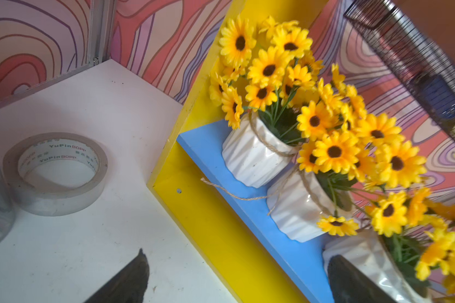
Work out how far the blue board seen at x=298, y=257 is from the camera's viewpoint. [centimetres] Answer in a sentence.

The estimated depth of the blue board seen at x=298, y=257 from the camera is 24.0 cm.

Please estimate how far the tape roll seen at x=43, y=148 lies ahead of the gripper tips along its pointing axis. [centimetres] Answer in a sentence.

The gripper's remaining advance to be level with the tape roll is 16.5 cm.

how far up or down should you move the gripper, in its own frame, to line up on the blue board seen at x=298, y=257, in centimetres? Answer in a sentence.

In the tool frame, the vertical correction needed to align with the blue board seen at x=298, y=257 is 12.6 cm down.

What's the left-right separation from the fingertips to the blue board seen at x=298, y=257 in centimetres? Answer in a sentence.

Relative to the jaws, the side-to-side position of the blue board seen at x=298, y=257 is 8.1 cm to the right.

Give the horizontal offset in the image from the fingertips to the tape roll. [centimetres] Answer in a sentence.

Measured left/right from the fingertips, the tape roll sits 26.0 cm to the left.

